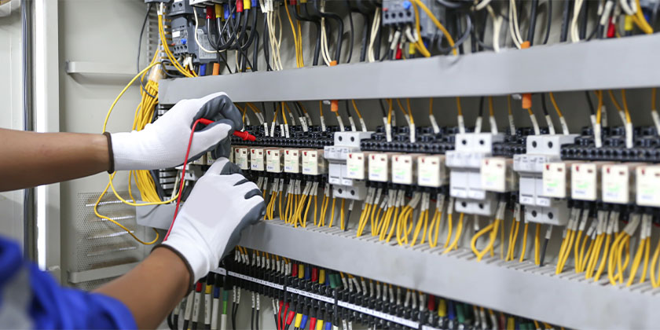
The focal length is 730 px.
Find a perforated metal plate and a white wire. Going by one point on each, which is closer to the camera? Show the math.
Perforated metal plate: pixel (105, 236), depth ~ 107.7 cm
White wire: pixel (373, 35), depth ~ 84.4 cm
Compare the depths: 84.4 < 107.7
Closer to the camera: white wire
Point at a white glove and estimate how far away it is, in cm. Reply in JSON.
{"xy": [177, 135], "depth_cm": 84.9}
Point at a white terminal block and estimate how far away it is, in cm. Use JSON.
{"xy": [536, 179], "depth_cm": 73.0}
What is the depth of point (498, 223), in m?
0.79
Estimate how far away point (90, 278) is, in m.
1.05
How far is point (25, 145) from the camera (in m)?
0.81
